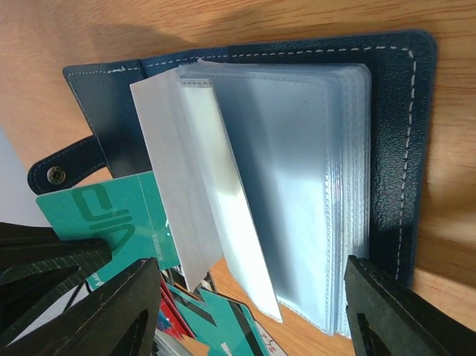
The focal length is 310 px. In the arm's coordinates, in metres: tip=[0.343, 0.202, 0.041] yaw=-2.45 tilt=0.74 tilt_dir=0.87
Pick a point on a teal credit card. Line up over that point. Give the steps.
Teal credit card: at (106, 215)
Spot straight below the gripper: (285, 243)
Error right in the image ≈ -0.086 m
Error up in the image ≈ -0.021 m (measured parallel to the ground, though from here the point appears above the landing spot)
Image right, in the arm's axes = (cos(yaw), sin(yaw)) = (cos(-2.45), sin(-2.45)) = (-0.770, -0.638)
Image up, in the arm's axes = (-sin(yaw), cos(yaw)) = (0.638, -0.770)
Move = error right × image right + error up × image up = -0.086 × (-0.770, -0.638) + (-0.021) × (0.638, -0.770) = (0.053, 0.071) m
Target = tip + move = (0.343, 0.202) + (0.053, 0.071) = (0.396, 0.273) m
Length of the move = √(0.053² + 0.071²) = 0.089 m
Lined up to begin with (within 0.02 m)? 0.089 ≥ 0.02, so no
